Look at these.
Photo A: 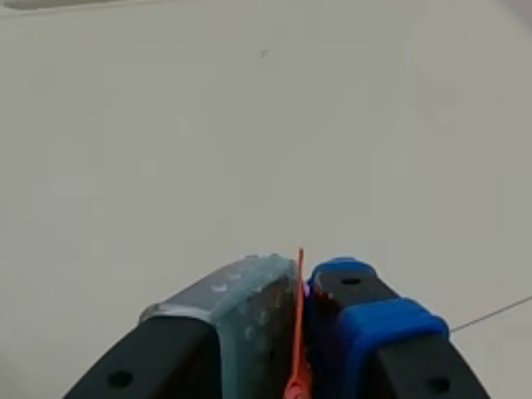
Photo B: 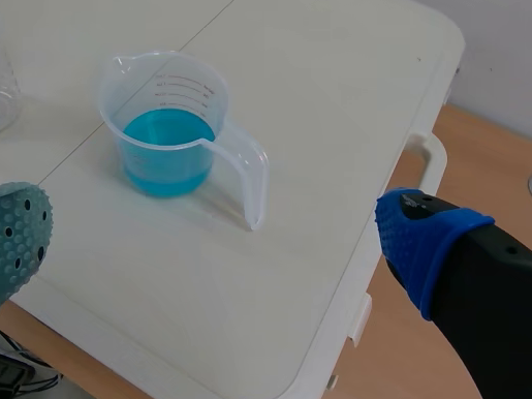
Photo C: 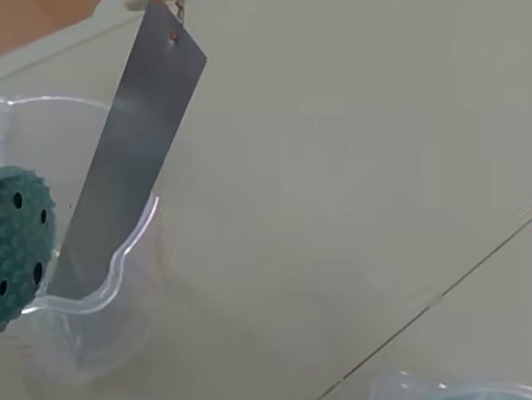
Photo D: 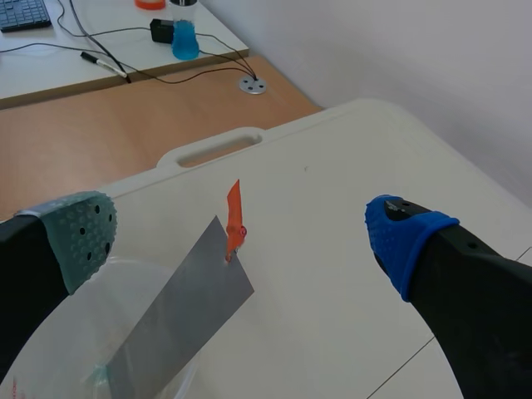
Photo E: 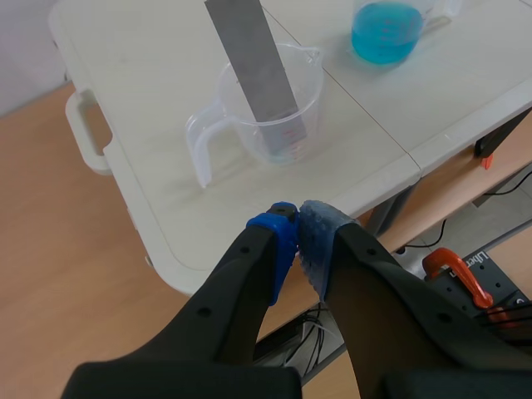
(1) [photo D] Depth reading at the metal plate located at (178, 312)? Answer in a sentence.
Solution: From where the picture was taken, the metal plate located at (178, 312) is about 16.3cm away.
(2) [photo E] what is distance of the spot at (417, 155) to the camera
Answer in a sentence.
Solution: Seen from the camera, the spot at (417, 155) lies at a depth of 32.3cm.
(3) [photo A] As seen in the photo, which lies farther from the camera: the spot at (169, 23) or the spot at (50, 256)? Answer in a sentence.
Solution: Of the two, the spot at (169, 23) and the spot at (50, 256), the farther is the spot at (169, 23).
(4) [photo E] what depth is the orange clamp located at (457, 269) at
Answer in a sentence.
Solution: The estimated depth of the orange clamp located at (457, 269) from the camera is 44.9cm.
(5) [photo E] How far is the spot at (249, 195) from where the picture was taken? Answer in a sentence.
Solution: The spot at (249, 195) has a depth from the camera of 32.9cm.
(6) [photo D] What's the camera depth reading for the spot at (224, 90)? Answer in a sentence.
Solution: Along the camera's viewing axis, the spot at (224, 90) is 77.2cm out.
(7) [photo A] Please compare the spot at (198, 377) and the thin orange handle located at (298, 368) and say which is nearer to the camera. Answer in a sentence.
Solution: Between the thin orange handle located at (298, 368) and the spot at (198, 377), the nearer to the camera turns out to be the spot at (198, 377).
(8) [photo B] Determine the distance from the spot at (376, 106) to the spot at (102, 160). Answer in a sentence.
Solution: The straight-line distance between the spot at (376, 106) and the spot at (102, 160) is 27.3cm.
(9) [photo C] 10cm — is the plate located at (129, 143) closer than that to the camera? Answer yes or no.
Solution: no
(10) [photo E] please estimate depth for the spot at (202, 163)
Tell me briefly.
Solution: The spot at (202, 163) lies at roughly 30.5cm from the camera.
